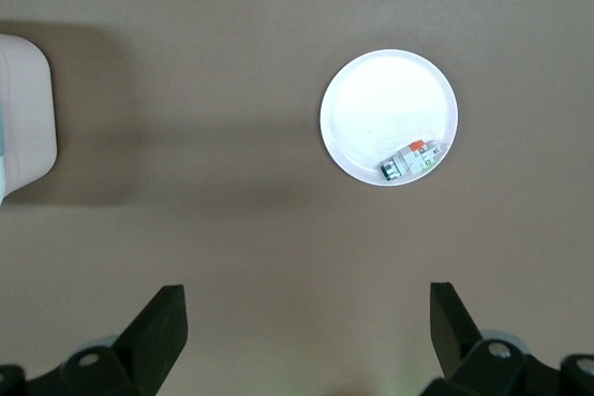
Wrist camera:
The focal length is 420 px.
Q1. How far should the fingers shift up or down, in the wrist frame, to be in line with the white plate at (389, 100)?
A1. Up 2.6in.

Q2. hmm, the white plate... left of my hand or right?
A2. Right.

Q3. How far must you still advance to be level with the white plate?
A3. Approx. 16.2in.

